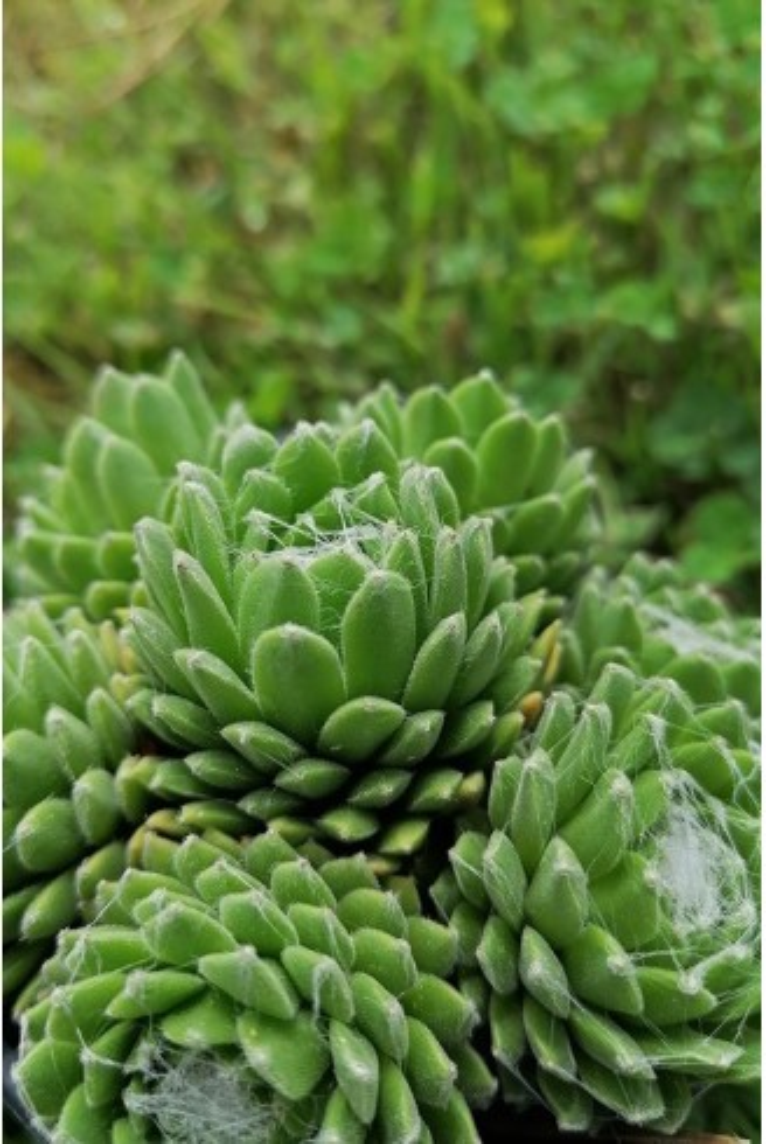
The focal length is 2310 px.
Which is farther away in this picture, the green succulent rosette near x=332, y=659 or the small offset rosette near x=113, y=486?

The small offset rosette.

Need depth of the spot at x=99, y=498 from the camera. Report lengths in inches.

10.2 inches.

Guess how far the spot at x=68, y=811 is from the lens. Report lengths in inches.

9.1 inches.

